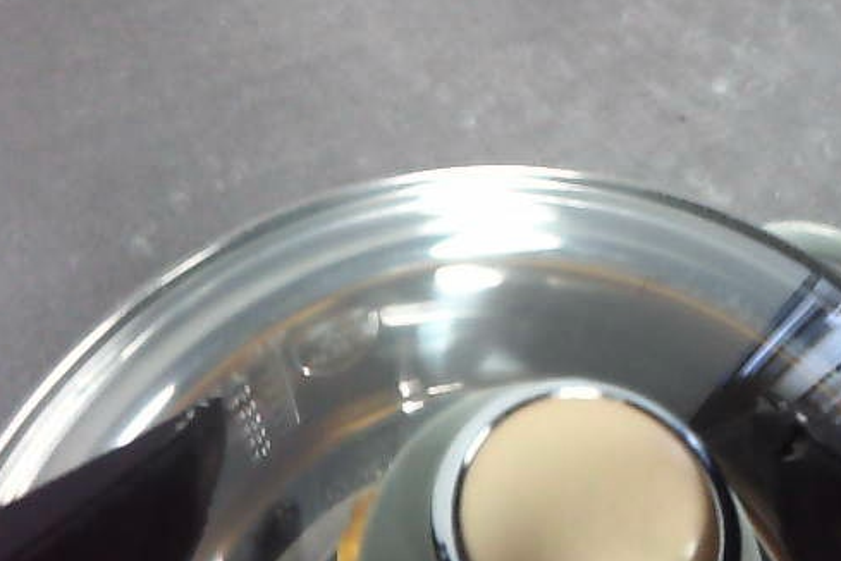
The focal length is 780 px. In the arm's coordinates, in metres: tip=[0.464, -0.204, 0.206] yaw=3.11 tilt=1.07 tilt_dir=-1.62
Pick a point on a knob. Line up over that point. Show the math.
Knob: pixel (590, 524)
Where the gripper would land: (490, 420)
Offset right in the picture ≈ 0.015 m
Offset up in the picture ≈ -0.019 m
Picture right, in the arm's axes = (cos(yaw), sin(yaw)) = (cos(3.11), sin(3.11)) = (-1.000, 0.032)
Picture up, in the arm's axes = (-sin(yaw), cos(yaw)) = (-0.032, -1.000)
Move = offset right * picture right + offset up * picture up = 0.015 * (-1.000, 0.032) + (-0.019) * (-0.032, -1.000) = (-0.014, 0.019) m
Target = tip + move = (0.464, -0.204) + (-0.014, 0.019) = (0.450, -0.185) m
Length of the move = sqrt((-0.014)^2 + 0.019^2) = 0.024 m
Lined up to begin with (within 0.02 m)? 0.024 >= 0.02, so no
